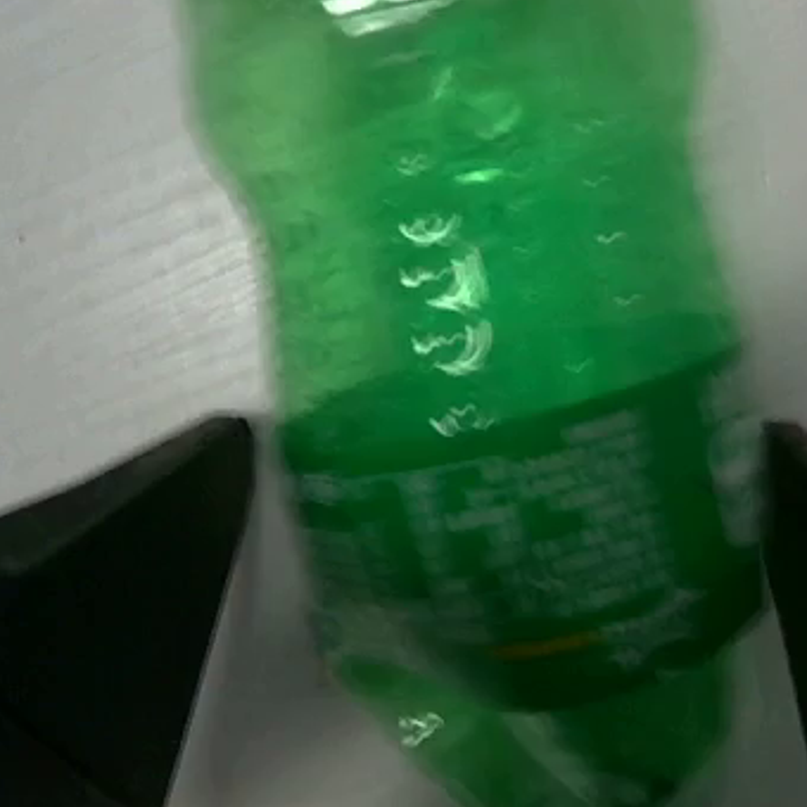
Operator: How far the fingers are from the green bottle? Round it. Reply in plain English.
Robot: Approximately 7 cm.
